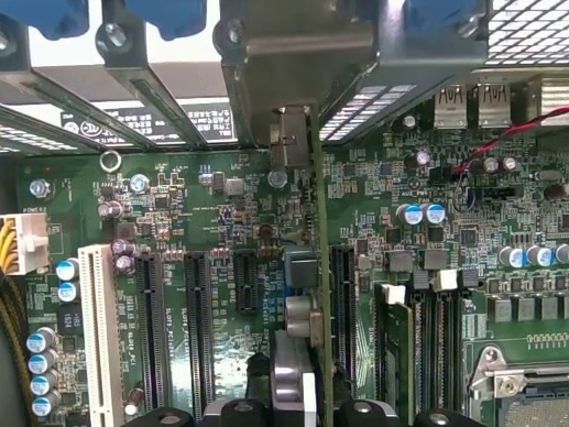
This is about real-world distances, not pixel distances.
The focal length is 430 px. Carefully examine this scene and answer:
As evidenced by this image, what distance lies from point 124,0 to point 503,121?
15.7 cm

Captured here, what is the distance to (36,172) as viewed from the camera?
17.8cm

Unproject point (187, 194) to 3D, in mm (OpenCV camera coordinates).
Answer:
(-41, -8, 184)

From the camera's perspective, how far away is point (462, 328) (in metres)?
0.194

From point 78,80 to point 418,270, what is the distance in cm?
15.3

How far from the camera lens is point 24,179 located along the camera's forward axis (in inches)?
6.99

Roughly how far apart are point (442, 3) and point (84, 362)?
186mm

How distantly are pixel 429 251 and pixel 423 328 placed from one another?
34 mm

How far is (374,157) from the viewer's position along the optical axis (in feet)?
0.621

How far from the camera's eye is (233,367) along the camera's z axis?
185 mm

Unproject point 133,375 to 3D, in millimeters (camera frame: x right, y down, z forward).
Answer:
(-65, 70, 182)

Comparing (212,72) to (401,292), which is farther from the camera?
(401,292)

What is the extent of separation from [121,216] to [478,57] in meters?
0.148

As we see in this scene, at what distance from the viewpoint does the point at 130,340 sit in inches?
7.15

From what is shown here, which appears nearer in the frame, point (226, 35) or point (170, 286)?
point (226, 35)

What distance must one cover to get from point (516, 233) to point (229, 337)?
13.5cm

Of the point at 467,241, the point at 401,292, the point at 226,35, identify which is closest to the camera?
the point at 226,35

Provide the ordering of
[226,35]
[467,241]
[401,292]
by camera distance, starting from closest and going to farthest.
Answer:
1. [226,35]
2. [401,292]
3. [467,241]

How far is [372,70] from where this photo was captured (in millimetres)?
83

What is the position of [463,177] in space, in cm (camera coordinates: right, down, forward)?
(7.6, -1.5, 18.6)

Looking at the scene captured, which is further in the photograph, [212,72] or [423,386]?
[423,386]

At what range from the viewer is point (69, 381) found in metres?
0.180

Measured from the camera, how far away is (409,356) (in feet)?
0.538
